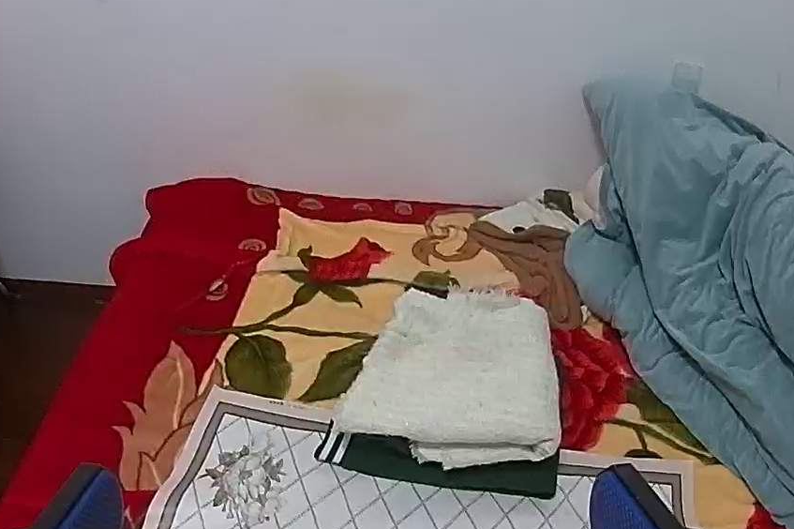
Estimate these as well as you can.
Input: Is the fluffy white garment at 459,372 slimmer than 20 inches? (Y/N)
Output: Y
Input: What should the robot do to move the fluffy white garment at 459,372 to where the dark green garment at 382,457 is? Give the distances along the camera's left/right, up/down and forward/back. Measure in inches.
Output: Left by 4.0 inches; down by 5.4 inches; forward by 2.7 inches
